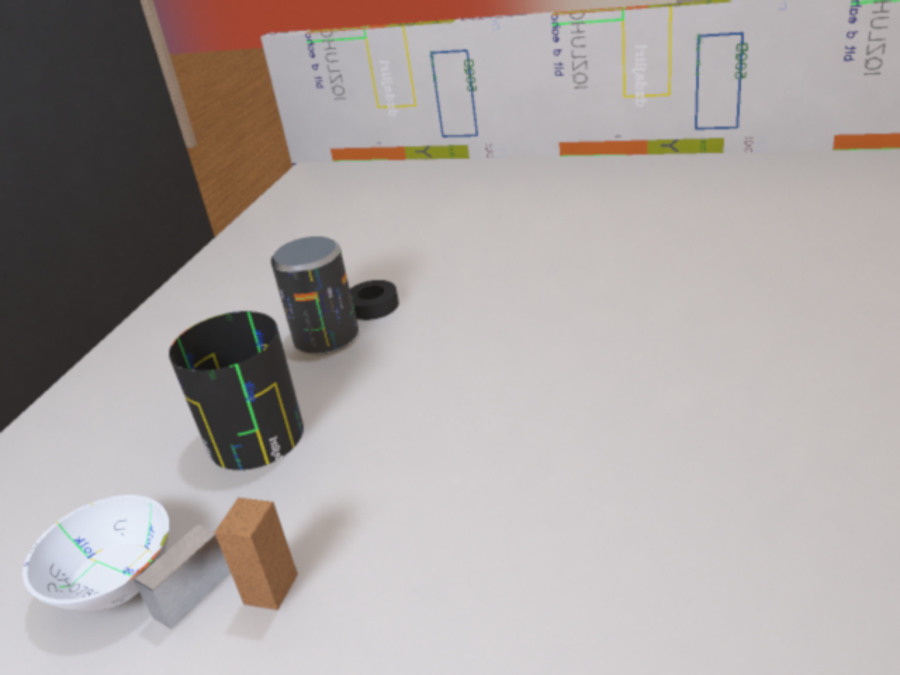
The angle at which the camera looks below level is 32 degrees.
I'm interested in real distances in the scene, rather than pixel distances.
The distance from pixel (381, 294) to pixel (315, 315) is 12.9 centimetres.
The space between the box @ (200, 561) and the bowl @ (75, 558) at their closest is 0.4 centimetres.
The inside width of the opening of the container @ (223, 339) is 9.4 centimetres.
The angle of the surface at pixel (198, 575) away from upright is 0 degrees.
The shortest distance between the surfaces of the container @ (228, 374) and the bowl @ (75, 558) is 8.2 centimetres.
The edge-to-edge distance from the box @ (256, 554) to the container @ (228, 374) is 12.4 centimetres.
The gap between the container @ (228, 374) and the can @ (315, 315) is 8.6 centimetres.
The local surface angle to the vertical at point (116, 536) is 39 degrees.
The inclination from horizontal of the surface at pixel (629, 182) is 0 degrees.
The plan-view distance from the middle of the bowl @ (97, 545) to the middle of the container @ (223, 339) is 18.3 centimetres.
